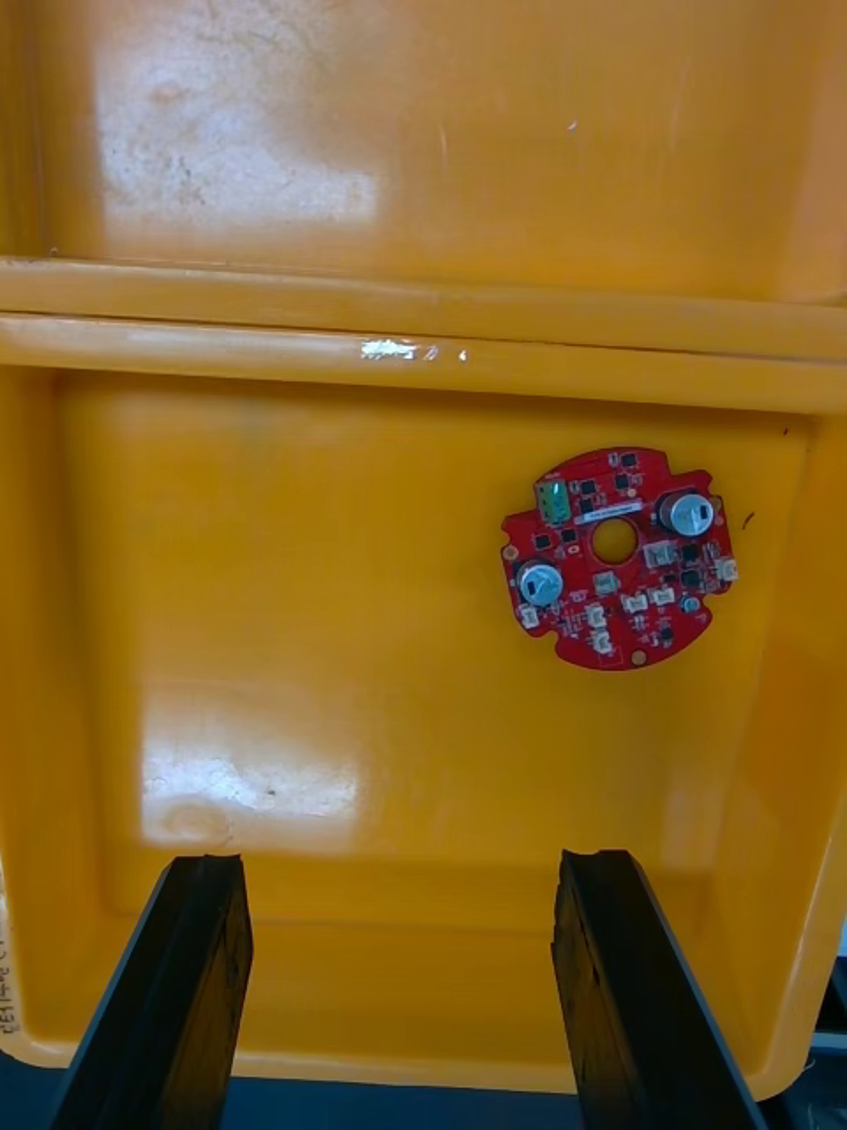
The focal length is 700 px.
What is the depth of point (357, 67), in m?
0.24
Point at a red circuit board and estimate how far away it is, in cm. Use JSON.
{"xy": [657, 602], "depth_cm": 28.2}
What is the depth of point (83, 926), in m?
0.32
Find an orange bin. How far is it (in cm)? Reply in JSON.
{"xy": [274, 375], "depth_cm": 21.0}
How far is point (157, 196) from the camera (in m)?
0.25
